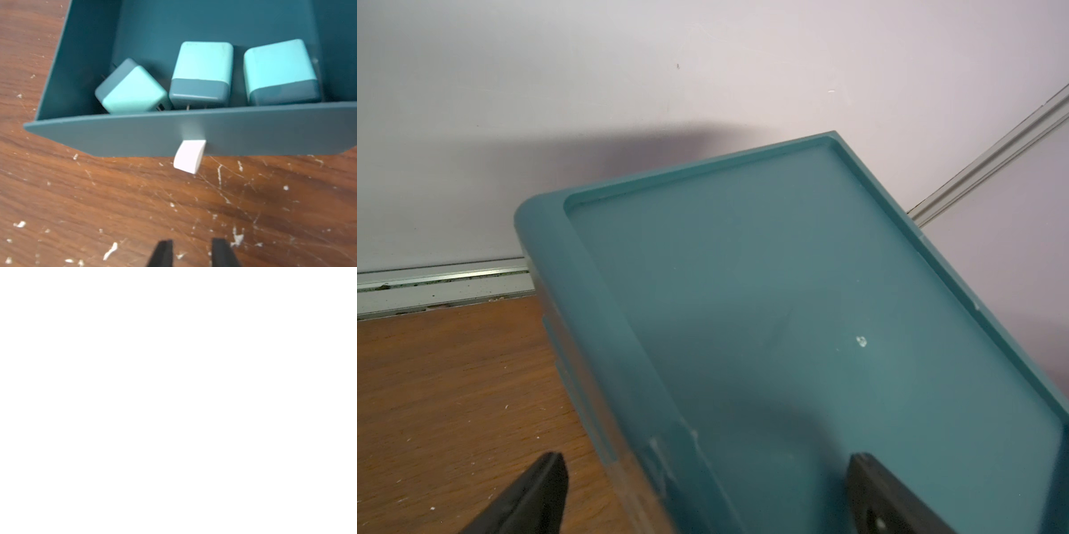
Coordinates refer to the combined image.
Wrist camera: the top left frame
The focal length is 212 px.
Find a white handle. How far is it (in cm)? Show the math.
Pixel: (188, 156)
Edges: (177, 150), (202, 158)
Span in pixels = √((202 − 177)² + (158 − 150)²) = 26 px
True span ≈ 1.5 cm
Distance from the camera = focal length × true span / span in pixels = 212 × 1.5 / 26 = 12.2 cm
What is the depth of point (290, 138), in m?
0.119
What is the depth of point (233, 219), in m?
0.142
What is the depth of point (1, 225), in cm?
17.8
